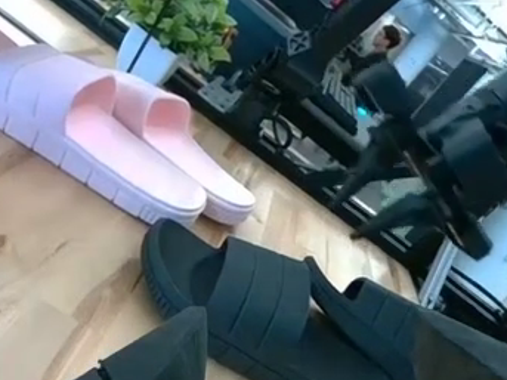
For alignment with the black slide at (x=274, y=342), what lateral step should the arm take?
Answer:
left by 0.006 m
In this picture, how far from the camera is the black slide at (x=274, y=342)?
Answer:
0.330 m
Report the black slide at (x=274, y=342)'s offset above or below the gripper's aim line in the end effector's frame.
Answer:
down by 0.121 m
